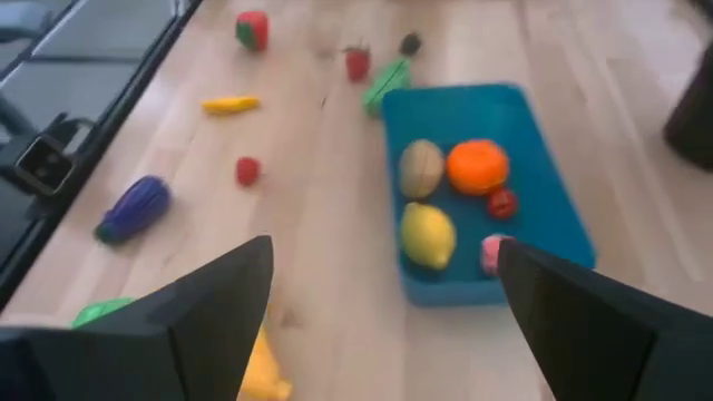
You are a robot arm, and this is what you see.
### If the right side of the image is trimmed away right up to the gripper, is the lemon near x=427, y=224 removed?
yes

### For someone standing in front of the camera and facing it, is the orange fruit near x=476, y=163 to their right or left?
left

